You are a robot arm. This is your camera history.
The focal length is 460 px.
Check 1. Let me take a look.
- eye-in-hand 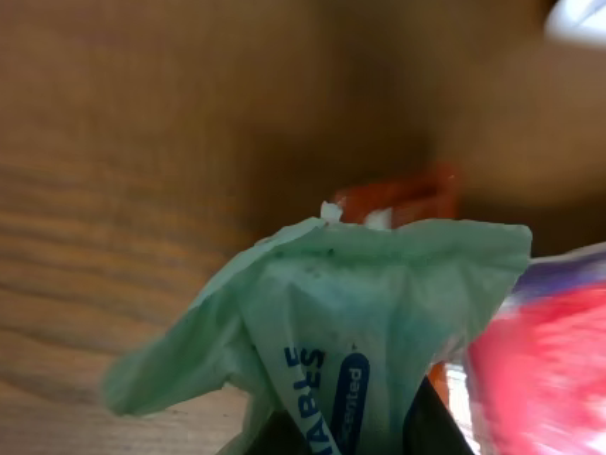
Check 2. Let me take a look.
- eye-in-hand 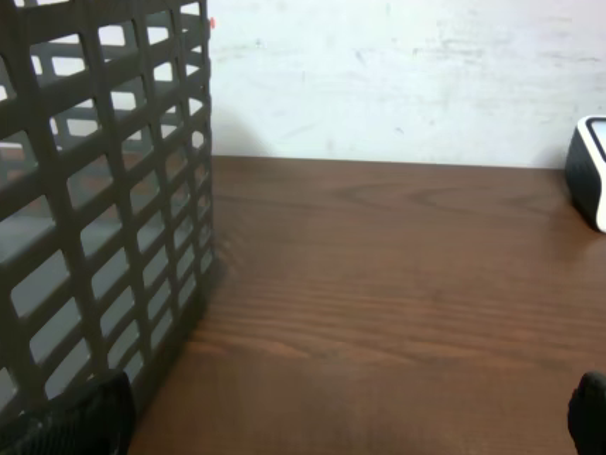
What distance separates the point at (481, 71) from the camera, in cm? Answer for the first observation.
20.4
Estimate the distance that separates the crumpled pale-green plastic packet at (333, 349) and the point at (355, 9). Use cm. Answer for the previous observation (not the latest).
17.4
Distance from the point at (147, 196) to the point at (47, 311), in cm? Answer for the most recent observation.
8.1
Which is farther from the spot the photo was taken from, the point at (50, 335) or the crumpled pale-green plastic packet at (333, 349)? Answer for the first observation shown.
point at (50, 335)
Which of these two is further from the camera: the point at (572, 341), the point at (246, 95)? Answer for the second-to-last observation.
point at (246, 95)
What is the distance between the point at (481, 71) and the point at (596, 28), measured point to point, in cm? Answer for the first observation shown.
5.8
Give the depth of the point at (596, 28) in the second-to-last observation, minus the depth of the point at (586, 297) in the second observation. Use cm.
-15.5
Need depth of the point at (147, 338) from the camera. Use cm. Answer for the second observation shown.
25.7
